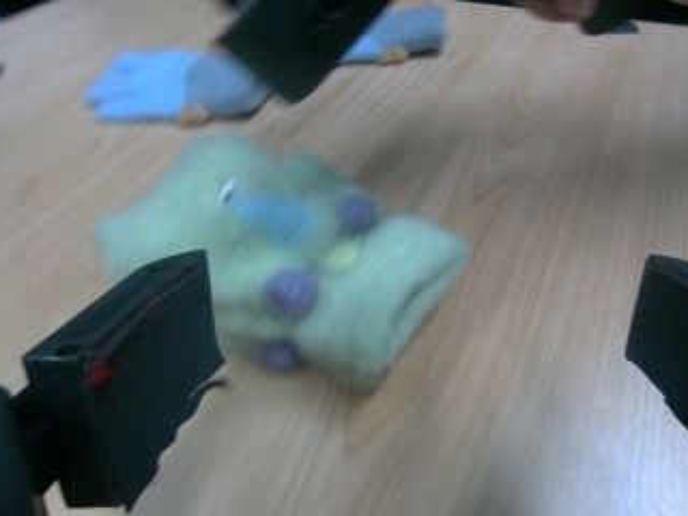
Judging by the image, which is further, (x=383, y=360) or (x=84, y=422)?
(x=383, y=360)

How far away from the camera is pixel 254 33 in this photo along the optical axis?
4.40 inches

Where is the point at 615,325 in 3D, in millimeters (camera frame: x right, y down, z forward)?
(98, 24, 161)

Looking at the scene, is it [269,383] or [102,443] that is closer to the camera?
[102,443]

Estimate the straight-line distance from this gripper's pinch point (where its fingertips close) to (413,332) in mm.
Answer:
58

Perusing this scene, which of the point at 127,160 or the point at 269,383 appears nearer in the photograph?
the point at 269,383

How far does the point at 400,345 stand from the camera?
0.16 meters

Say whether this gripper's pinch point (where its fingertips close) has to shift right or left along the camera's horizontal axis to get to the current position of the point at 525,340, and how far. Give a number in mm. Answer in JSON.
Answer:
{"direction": "right", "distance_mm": 47}

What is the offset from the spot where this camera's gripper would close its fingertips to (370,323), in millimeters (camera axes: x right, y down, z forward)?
(-9, 14, 40)

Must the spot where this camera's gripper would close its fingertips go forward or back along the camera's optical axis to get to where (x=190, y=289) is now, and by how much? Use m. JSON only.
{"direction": "back", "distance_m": 0.029}

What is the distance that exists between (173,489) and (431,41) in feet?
0.97

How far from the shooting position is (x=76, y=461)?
6.5cm

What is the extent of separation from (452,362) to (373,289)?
1.48 inches

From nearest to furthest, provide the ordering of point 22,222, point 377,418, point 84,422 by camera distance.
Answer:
point 84,422 < point 377,418 < point 22,222

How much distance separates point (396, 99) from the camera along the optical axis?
28.6 cm

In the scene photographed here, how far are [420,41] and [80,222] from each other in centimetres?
23.5

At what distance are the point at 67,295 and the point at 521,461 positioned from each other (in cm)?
18.5

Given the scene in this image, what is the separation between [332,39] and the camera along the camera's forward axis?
0.390 ft

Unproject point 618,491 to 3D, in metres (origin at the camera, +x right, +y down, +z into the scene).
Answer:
(0.077, 0.066, 0.125)

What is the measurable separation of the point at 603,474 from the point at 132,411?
0.418 ft

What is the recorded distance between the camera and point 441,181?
22.7 cm

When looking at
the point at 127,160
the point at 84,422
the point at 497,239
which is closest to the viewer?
the point at 84,422

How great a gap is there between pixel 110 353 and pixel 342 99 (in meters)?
0.26

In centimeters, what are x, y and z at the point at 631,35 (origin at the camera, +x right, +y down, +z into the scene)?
(20.8, -16.1, 32.0)

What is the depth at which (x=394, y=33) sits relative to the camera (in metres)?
0.32

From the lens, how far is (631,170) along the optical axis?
0.717 ft

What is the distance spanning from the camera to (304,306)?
5.83 inches
